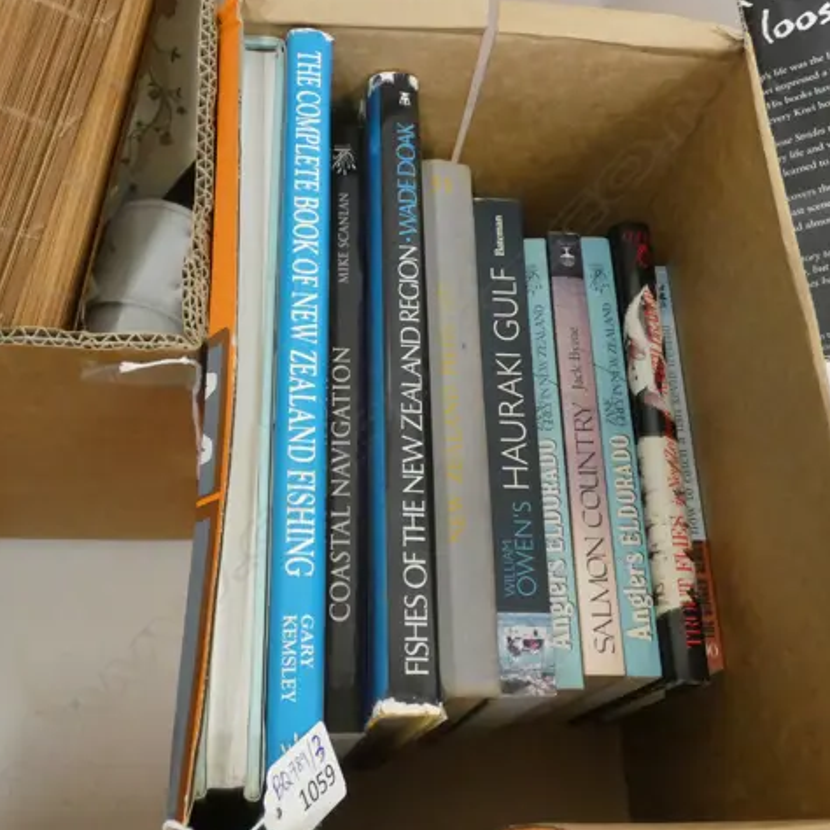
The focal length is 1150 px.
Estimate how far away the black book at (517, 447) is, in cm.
56.3
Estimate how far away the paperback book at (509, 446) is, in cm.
56.3
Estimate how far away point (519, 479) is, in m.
0.55
